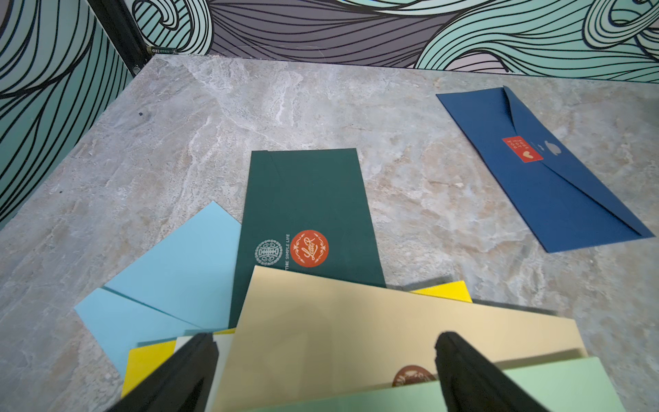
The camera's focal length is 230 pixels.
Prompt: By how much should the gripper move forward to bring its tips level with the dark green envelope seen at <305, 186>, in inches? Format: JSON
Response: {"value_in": 5.5}

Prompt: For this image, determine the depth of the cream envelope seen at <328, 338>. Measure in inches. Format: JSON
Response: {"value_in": 6.0}

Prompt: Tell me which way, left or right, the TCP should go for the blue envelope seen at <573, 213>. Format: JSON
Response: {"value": "right"}

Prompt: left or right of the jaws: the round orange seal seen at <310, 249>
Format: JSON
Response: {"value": "left"}

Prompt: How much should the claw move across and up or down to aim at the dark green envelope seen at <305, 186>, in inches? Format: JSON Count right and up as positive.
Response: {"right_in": -0.7, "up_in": 0.3}

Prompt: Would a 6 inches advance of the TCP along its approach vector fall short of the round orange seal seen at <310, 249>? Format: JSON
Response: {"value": false}

